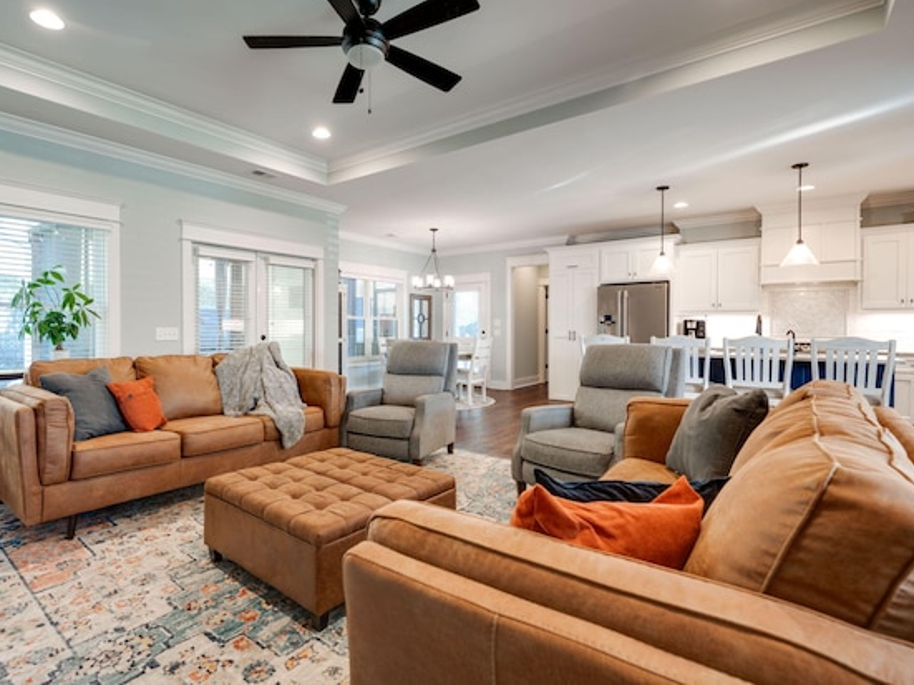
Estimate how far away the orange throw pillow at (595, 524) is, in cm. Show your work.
Opposite edges: (522, 491), (699, 534)
Actual span ≈ 34.5 cm
Span in pixels = √((699 − 522)² + (534 − 491)²) = 182 px
Focal length ≈ 470 px
Distance from the camera = focal length × actual span ÷ span in pixels = 470 × 34.5 ÷ 182 = 89.1 cm
